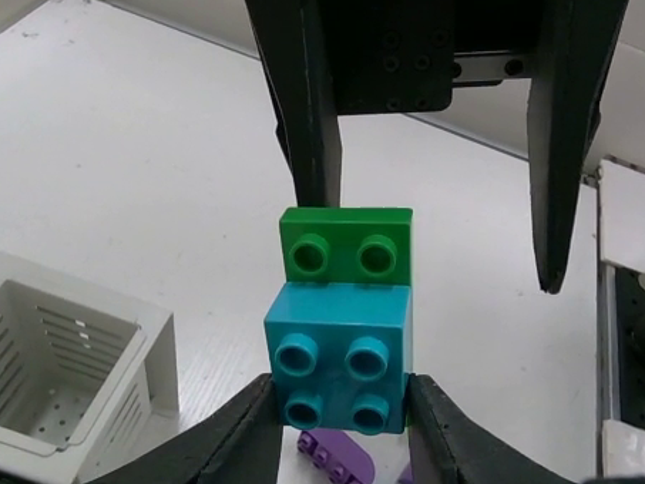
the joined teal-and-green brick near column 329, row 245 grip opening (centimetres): 2
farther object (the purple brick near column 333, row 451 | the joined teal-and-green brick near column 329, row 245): purple brick
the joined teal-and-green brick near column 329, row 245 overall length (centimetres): 3
